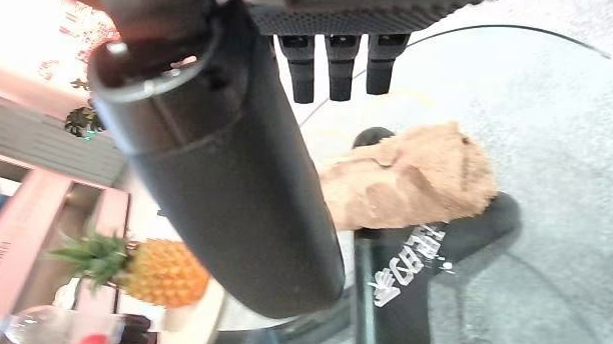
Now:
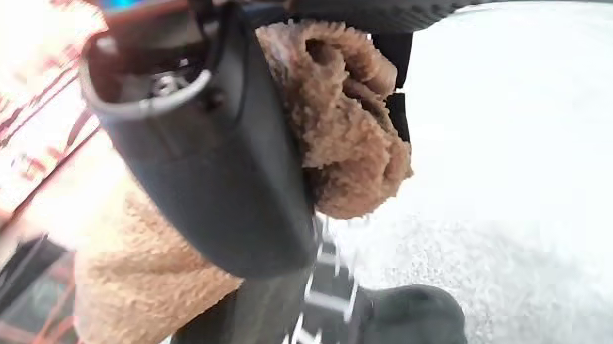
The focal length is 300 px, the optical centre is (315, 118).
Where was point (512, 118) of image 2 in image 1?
[600, 38]
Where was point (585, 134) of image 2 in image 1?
out of view
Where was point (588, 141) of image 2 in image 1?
out of view
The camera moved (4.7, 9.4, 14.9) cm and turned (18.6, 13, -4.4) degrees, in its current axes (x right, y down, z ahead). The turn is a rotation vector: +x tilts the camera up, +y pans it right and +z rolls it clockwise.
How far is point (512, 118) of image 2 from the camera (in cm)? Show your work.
Match in image 1: (600, 38)
Lens distortion: small
Corrected for the turn = (600, 38) rotated by (-18.6, -13, 4.4) degrees = (489, 158)
Shift in y = 158 − 118 = 40 px
Pixels from centre = 158 − 118 = 40 px
Depth = (focal length × move down − pixels from centre × move ahead) / shift = (300 × 9.4 − 40 × 14.9) / 40 = (2820 − 596) / 40 = 2224 / 40 = 55.6 cm
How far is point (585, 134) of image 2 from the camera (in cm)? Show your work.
Match in image 1: out of view, so can't triangulate
Depth by eye ≈ 46.7 cm
